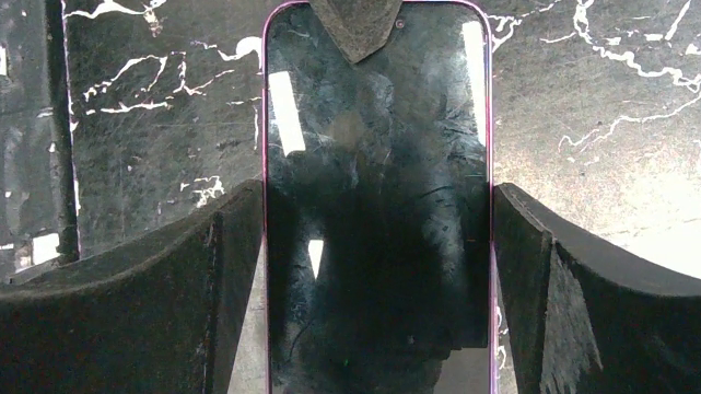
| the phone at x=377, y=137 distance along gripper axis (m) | 0.017 |
